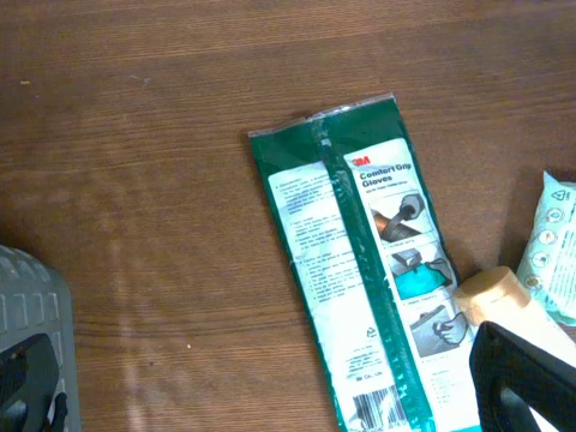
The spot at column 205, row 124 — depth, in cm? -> Around 37.0 centimetres
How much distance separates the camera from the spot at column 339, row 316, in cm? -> Around 33.3 centimetres
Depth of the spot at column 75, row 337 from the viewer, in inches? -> Around 13.3 inches
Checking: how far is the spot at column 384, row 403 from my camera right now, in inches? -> Around 12.7 inches
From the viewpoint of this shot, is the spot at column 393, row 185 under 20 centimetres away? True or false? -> False
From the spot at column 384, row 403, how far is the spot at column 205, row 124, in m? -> Around 0.291 metres
